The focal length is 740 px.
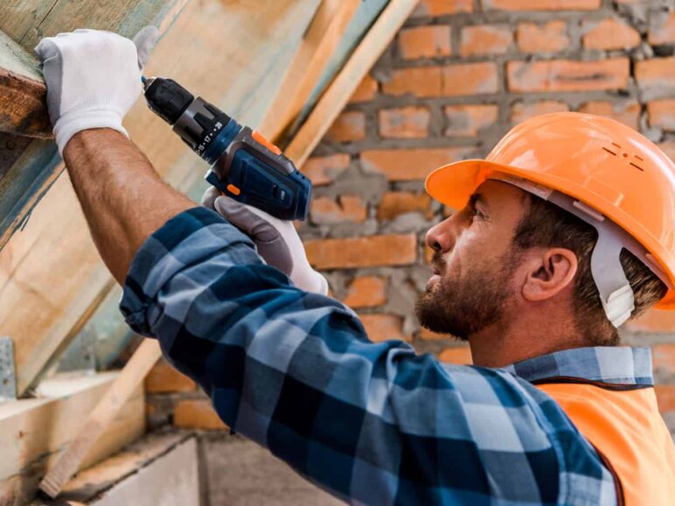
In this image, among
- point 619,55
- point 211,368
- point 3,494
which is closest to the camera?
point 211,368

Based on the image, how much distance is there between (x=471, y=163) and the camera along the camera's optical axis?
116cm

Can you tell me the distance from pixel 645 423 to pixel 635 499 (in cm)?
13

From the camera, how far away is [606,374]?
2.90 ft

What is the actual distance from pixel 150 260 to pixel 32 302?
0.71 metres

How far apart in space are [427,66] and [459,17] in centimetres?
14

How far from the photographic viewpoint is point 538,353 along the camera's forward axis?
976 mm

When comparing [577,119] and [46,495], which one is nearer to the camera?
[577,119]

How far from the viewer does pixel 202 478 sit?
1959mm

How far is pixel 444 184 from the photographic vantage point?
4.18ft

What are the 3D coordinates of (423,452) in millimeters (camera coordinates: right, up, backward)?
(75, -175, -645)

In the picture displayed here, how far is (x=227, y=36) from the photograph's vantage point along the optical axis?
128 centimetres

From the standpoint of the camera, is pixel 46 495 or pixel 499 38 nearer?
pixel 46 495

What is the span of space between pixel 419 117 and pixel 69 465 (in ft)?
3.76

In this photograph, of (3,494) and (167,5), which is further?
(3,494)

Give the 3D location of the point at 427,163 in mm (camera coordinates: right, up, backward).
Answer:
(231, 229, -1887)

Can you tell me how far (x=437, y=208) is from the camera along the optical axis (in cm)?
190

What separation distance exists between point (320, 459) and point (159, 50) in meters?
0.69

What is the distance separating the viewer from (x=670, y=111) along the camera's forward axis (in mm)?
1849

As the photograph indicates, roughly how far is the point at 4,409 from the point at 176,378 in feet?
2.25

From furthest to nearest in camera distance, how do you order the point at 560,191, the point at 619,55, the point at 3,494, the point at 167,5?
the point at 619,55, the point at 3,494, the point at 560,191, the point at 167,5

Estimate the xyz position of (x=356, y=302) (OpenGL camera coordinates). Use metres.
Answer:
(0.05, -0.13, -1.91)

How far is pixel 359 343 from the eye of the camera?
0.66 meters
